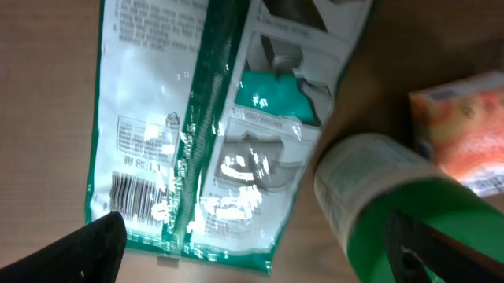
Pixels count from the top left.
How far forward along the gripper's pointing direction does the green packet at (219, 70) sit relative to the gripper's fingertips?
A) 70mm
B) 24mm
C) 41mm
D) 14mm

A) 70mm

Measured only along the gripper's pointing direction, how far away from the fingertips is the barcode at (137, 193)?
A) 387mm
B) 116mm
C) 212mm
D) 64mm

D) 64mm

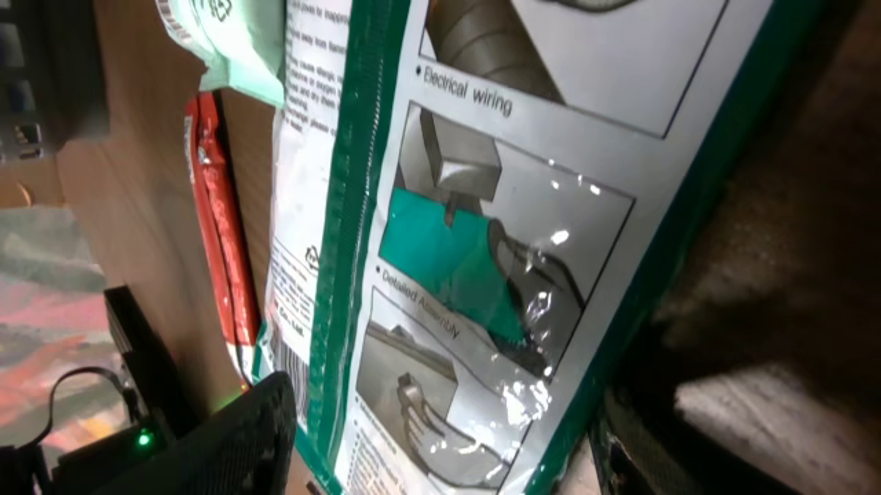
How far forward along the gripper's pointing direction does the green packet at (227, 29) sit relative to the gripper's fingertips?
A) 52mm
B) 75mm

B) 75mm

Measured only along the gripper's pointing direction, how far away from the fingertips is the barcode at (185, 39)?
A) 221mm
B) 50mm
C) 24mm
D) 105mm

D) 105mm

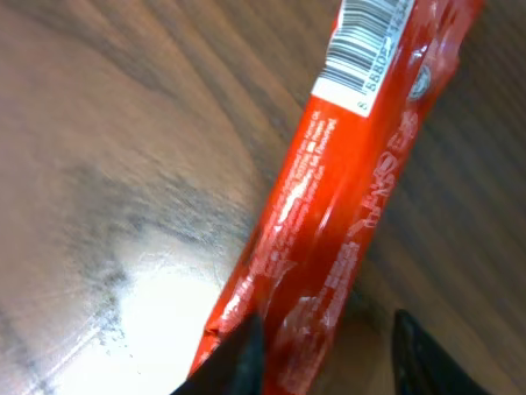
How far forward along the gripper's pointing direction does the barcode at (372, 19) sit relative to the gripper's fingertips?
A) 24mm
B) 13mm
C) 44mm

A) 24mm

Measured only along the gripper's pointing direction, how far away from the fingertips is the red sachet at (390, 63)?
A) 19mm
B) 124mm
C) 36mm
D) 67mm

A) 19mm

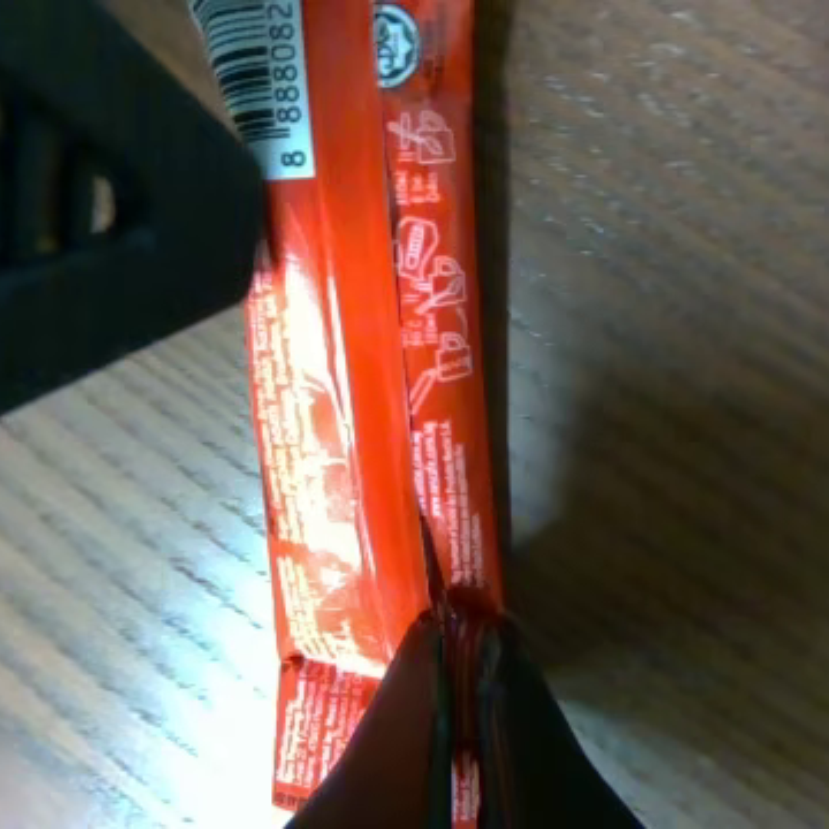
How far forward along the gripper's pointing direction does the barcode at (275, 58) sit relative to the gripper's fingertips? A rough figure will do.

15mm

